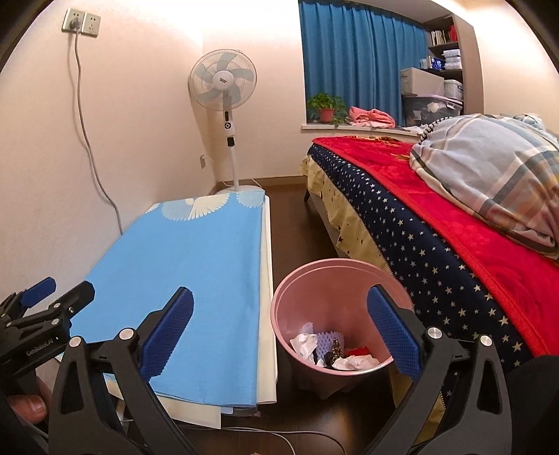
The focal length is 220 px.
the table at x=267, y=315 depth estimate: 32 cm
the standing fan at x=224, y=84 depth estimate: 106 cm
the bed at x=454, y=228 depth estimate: 26 cm
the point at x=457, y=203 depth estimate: 30 cm
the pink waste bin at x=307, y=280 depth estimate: 42 cm
